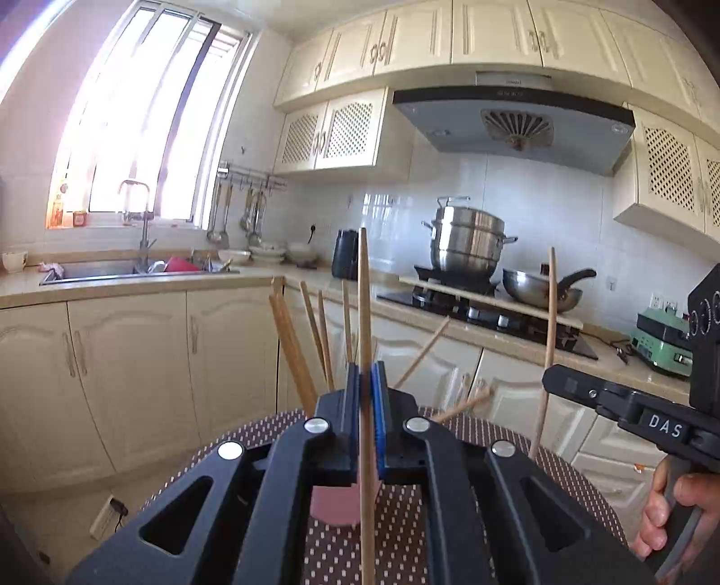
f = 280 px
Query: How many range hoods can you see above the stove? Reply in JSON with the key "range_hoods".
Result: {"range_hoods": 1}
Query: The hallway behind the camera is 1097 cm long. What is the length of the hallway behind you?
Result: 1097 cm
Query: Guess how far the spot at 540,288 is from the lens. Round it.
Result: about 0.72 m
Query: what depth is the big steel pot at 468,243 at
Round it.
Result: about 0.90 m
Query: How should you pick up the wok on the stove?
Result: Grip its long handle and keep it level.
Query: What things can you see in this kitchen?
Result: I can see cream cabinets, a window, a sink with a faucet, hanging utensils, a steel pot and a wok on a gas stove, a range hood, wooden sticks and a round table with a patterned cover.
